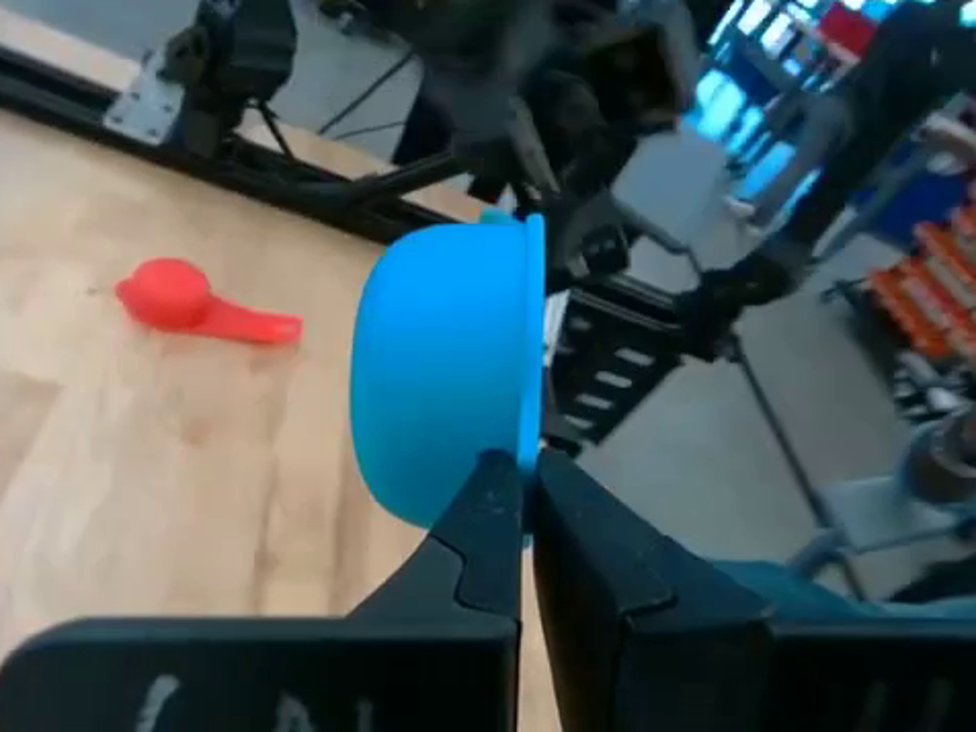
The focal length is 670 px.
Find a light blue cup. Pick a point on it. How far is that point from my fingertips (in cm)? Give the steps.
Where the fingertips would meet: at (518, 485), depth: about 11.0 cm
Light blue cup: at (448, 322), depth: about 11.2 cm
Forward = object depth - fingertip depth = 11.2 - 11.0 = 0.2 cm
Right of the fingertips: about -1.2 cm
Down from the fingertips: about -2.7 cm
Straight-line distance = sqrt(forward^2 + right^2 + down^2) = sqrt(0.2^2 + (-1.2)^2 + (-2.7)^2) = 3.0 cm
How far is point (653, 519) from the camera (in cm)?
184.7
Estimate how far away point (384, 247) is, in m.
0.693
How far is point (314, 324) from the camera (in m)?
0.566
